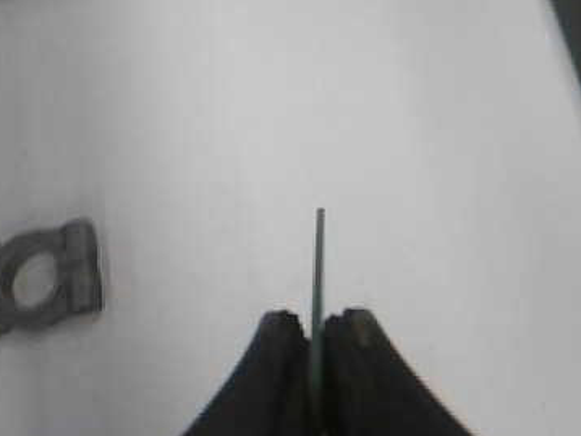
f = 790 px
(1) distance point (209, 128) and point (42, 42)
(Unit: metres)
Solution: Approximately 0.099 metres.
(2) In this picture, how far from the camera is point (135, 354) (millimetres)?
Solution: Close to 333 millimetres.
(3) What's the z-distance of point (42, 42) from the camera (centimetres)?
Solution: Around 38.8 centimetres.
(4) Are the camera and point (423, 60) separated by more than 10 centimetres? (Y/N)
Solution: Y
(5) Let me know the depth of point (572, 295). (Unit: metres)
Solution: I'd estimate 0.307 metres.
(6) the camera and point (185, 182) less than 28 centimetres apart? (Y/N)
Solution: N
